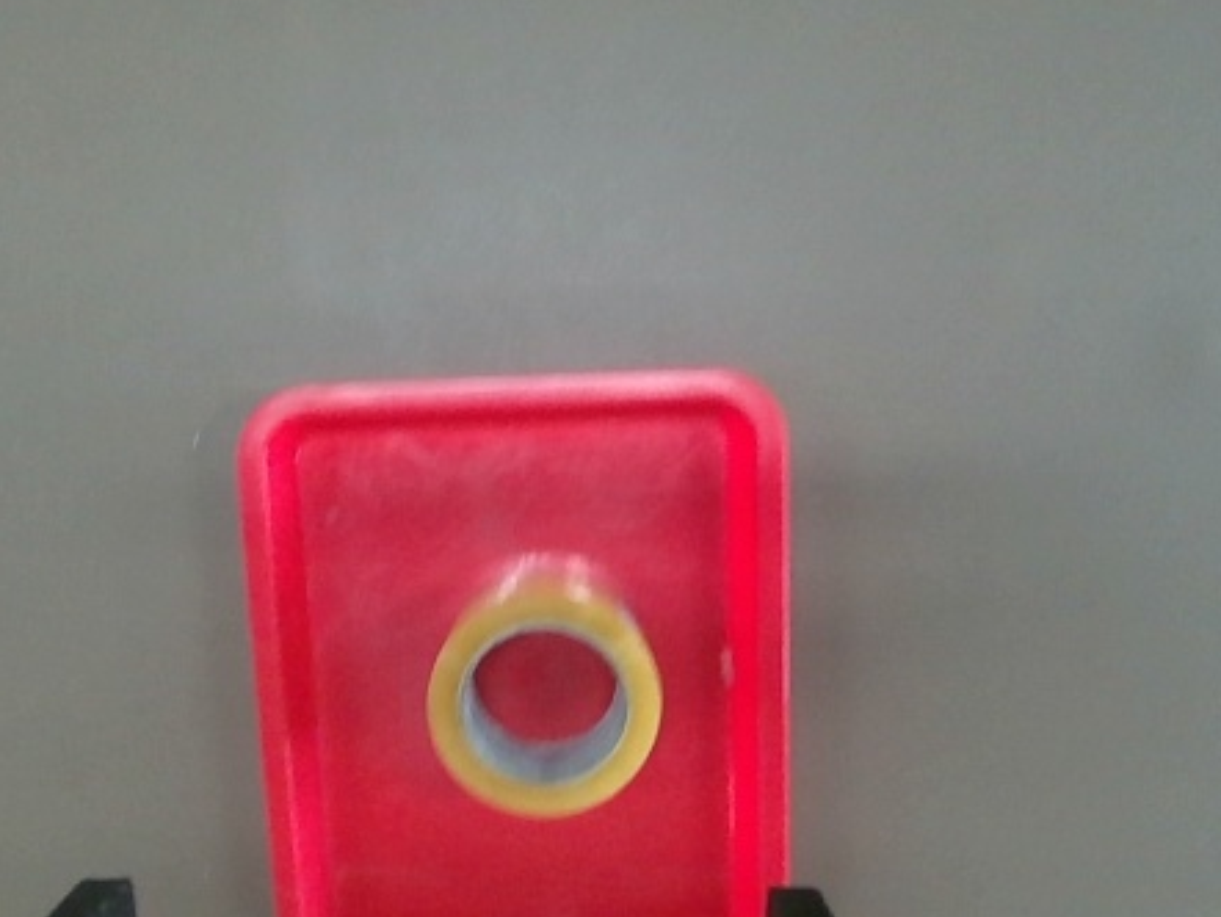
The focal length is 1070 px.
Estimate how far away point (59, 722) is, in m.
0.570
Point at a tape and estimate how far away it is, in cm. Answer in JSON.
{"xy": [545, 702], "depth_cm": 56.4}
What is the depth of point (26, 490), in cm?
55.1
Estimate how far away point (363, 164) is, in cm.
52.3
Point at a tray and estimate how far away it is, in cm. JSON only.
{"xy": [280, 683], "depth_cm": 53.8}
